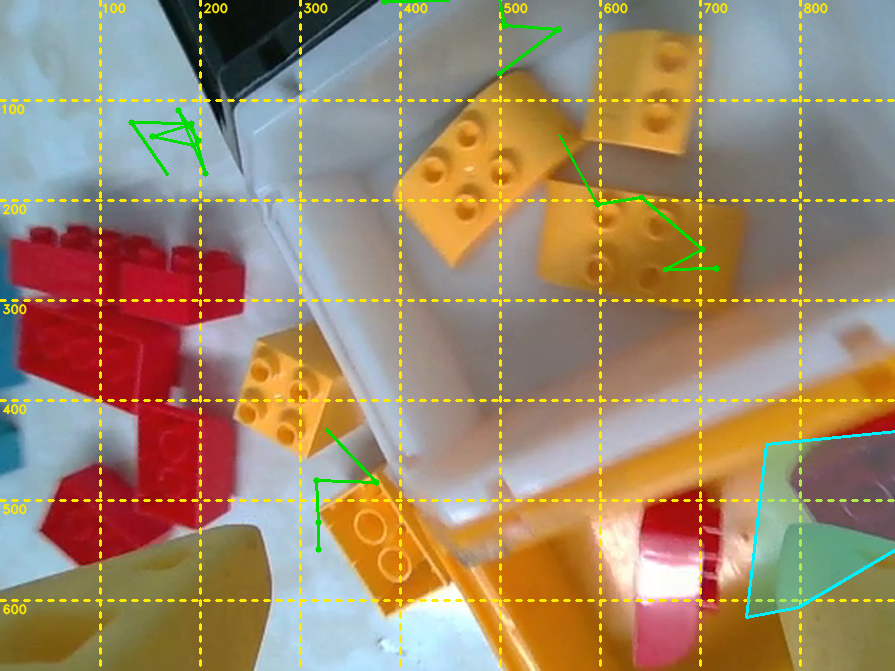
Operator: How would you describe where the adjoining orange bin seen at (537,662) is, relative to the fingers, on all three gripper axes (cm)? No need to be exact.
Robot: 1 centimetre to the right, 12 centimetres down and 8 centimetres forward.
